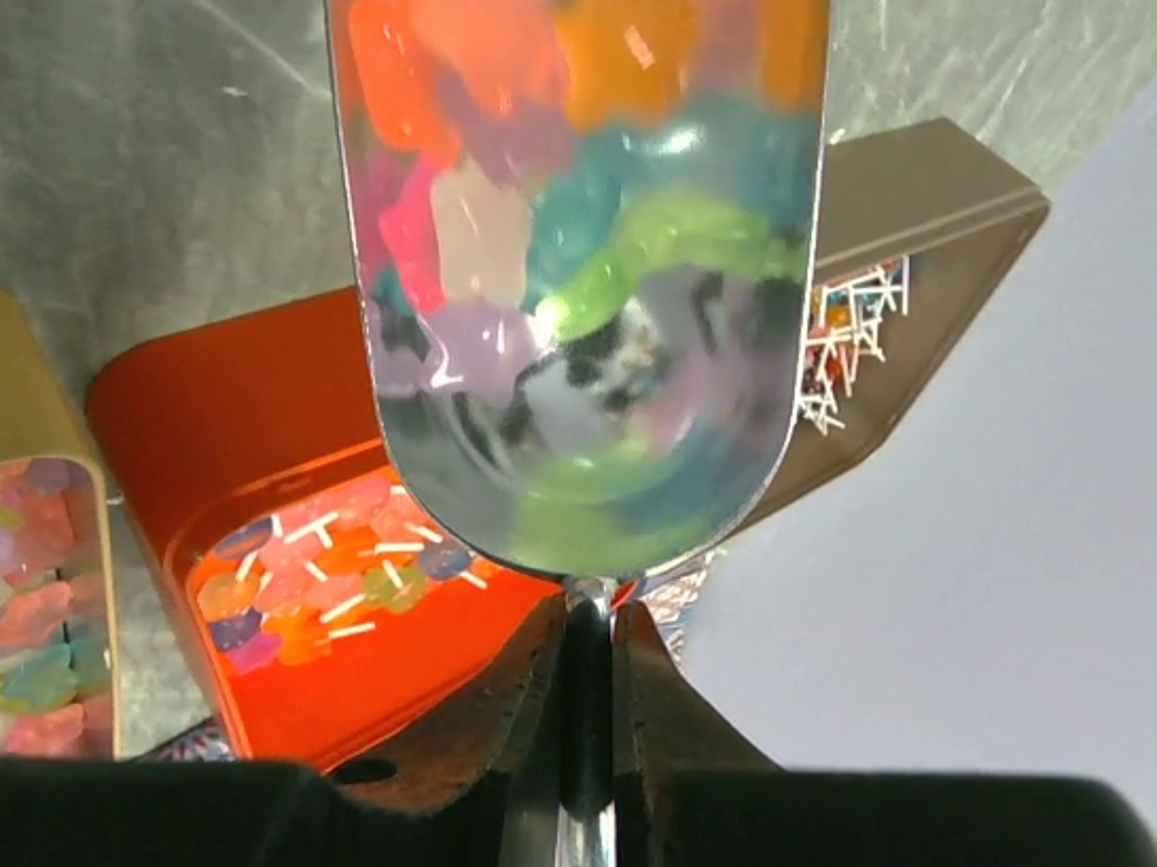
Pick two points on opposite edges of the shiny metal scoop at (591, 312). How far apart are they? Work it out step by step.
True size ≈ 5.8 cm
Edges: (365, 312), (806, 312)
Size in pixels = 806 - 365 = 441 px
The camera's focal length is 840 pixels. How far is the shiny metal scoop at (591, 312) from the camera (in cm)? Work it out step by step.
Depth = focal length × true size / size in pixels = 840 × 5.8 / 441 = 11.0 cm
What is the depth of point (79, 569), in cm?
21.8
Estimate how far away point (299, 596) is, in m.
0.317
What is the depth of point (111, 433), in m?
0.198
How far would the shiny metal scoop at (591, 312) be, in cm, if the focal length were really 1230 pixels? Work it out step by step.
Depth = focal length × true size / size in pixels = 1230 × 5.8 / 441 = 16.2 cm
